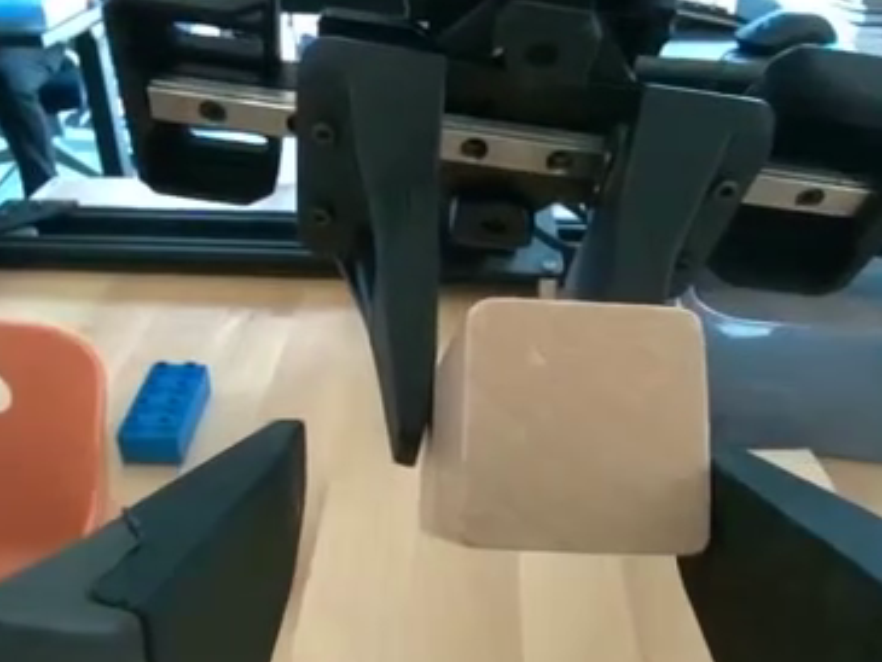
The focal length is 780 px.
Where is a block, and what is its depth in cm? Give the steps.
Position in the image: (158, 426)
Edge pixels: (133, 401), (196, 426)
Span in the image = sqrt((196 - 133)**2 + (426 - 401)**2) = 68 px
Physical span ~ 3.6 cm
Depth = focal length * physical span / span in the image = 780 * 3.6 / 68 = 41.3 cm
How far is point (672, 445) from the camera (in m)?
0.093
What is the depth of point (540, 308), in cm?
9.8
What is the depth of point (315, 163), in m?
0.179
